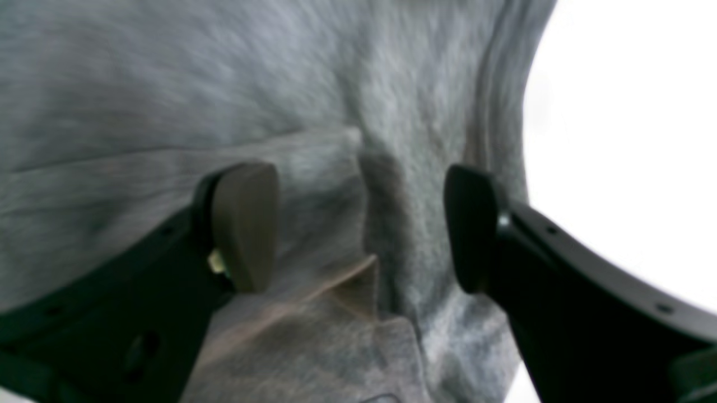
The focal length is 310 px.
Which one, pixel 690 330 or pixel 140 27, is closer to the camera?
pixel 690 330

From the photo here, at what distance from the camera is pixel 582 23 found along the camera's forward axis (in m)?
0.146

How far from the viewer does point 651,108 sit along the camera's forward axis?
154mm

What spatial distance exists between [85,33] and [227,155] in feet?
0.273

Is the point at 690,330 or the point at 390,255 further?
the point at 390,255

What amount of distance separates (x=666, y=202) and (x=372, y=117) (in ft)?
0.539

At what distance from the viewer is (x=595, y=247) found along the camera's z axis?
0.541ft

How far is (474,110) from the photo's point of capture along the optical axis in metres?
0.149

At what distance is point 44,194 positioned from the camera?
0.148 m

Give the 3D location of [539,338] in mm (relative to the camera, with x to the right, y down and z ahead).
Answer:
(40, 30, 68)

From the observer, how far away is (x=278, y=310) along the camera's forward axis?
0.464 feet

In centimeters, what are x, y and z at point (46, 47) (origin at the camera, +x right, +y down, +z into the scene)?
(-14.5, -7.2, 13.9)

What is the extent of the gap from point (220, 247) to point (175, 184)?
9.1 centimetres

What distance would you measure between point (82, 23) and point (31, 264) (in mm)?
121

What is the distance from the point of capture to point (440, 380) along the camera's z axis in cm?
14.7

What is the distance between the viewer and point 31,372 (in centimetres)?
4.1

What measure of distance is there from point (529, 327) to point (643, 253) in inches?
5.99

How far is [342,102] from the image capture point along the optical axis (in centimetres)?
14.7

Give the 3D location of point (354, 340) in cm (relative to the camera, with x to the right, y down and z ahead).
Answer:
(-0.2, 6.9, 15.4)

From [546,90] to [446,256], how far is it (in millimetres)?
96

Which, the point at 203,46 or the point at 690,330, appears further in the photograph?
the point at 203,46
